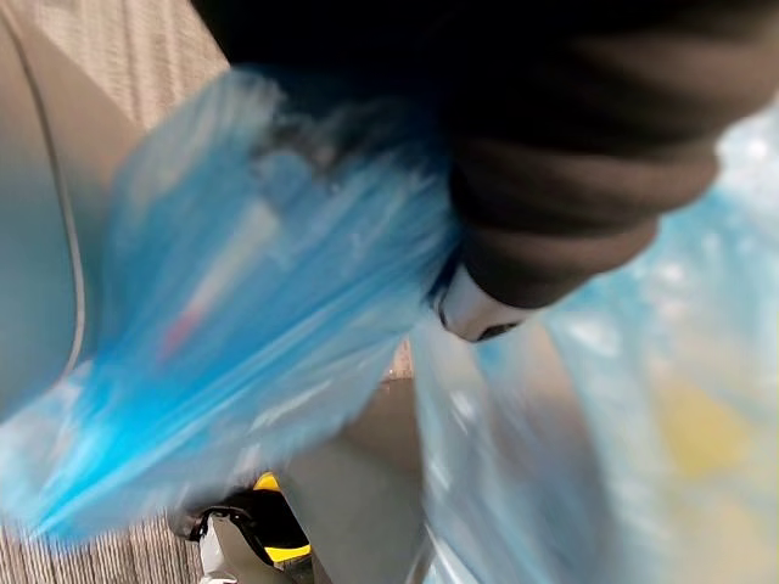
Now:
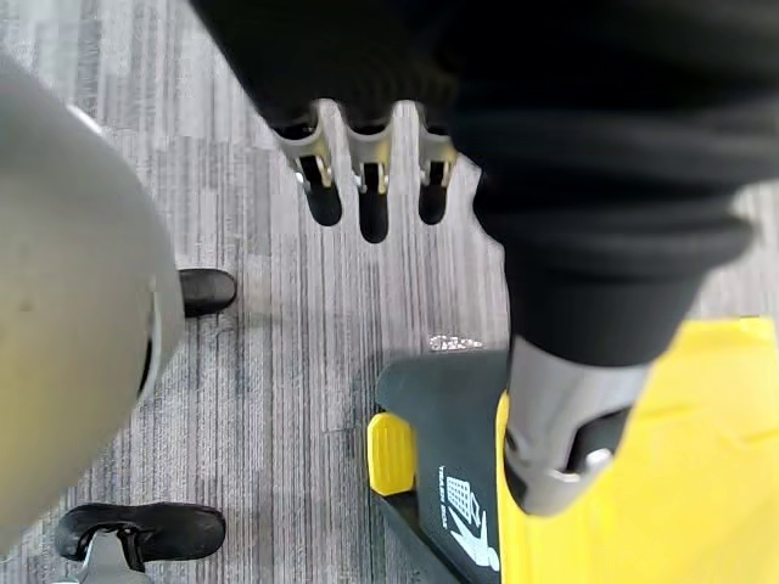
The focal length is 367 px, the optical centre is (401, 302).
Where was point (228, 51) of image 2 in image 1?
on the gripper
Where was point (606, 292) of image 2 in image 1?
on the gripper
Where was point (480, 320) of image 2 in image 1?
hidden
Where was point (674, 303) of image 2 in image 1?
on the gripper
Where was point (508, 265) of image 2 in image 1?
on the gripper
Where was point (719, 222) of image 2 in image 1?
on the gripper
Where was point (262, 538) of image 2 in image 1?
out of view
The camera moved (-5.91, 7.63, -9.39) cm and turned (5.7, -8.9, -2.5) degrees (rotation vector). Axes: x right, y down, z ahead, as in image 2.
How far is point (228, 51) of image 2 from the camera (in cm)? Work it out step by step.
In image 1: it moves with the camera, so can't triangulate
Estimated depth ≈ 6.9 cm
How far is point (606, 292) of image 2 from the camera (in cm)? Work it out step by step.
In image 1: it moves with the camera, so can't triangulate
Estimated depth ≈ 6.2 cm
